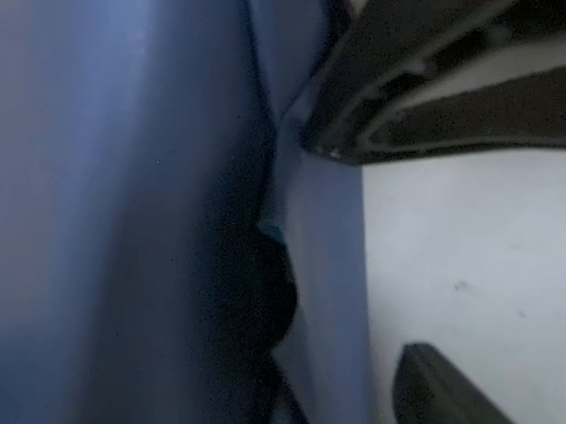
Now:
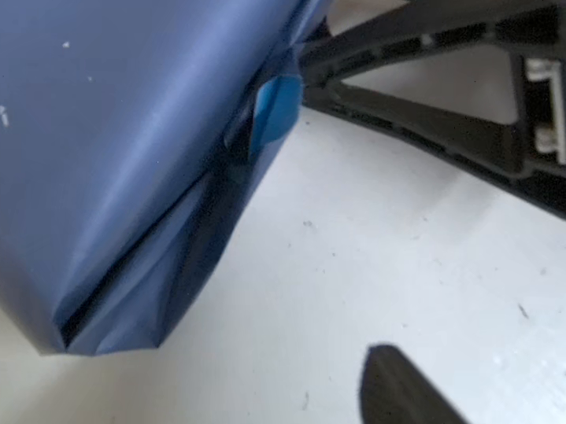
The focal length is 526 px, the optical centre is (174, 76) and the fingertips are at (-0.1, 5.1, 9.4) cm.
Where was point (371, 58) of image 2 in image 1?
[379, 102]
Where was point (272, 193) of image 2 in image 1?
[391, 266]
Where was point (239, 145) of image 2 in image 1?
[281, 298]
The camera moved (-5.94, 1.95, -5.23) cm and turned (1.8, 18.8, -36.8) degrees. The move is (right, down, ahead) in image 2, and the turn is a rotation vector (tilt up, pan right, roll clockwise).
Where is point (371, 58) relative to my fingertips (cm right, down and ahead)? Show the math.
In image 1: (379, 102)
Lens distortion: small
Without the rotation = (379, 102) rotated by (-1.8, -18.8, 36.8) degrees = (151, 175)
Disparity in x = 151 - 371 = -220 px
Pixels from centre = 151 - 174 = -23 px
Depth = (focal length * move right - pixels from centre * move ahead) / disparity = (526 * (-5.94) - (-23) * (-5.23)) / (-220) = (-3124.44 - 120.29) / (-220) = -3244.73 / (-220) = 14.7 cm
Right of the camera = (x - centre x) * depth / focal length = (371 - 174) * 14.7 / 526 = 5.5 cm
Down from the camera = (y - centre y) * depth / focal length = (58 - 76) * 14.7 / 526 = -0.5 cm
From the fingertips = (right, down, depth) - fingertips = (5.5, -0.5, 14.7) - (-0.1, 5.1, 9.4) = (5.6, -5.6, 5.3) cm
Between the fingers? no
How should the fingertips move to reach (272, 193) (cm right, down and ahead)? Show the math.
In image 1: (391, 266)
Lens distortion: small
Without the rotation = (391, 266) rotated by (-1.8, -18.8, 36.8) degrees = (65, 314)
Disparity in x = 65 - 272 = -207 px
Pixels from centre = 65 - 174 = -109 px
Depth = (focal length * move right - pixels from centre * move ahead) / disparity = (526 * (-5.94) - (-109) * (-5.23)) / (-207) = (-3124.44 - 570.07) / (-207) = -3694.51 / (-207) = 17.8 cm
Right of the camera ≈ 3.3 cm
Down from the camera ≈ 3.7 cm
From the fingertips = (right, down, depth) - fingertips = (3.3, 3.7, 17.8) - (-0.1, 5.1, 9.4) = (3.4, -1.4, 8.4) cm
Between the fingers? no
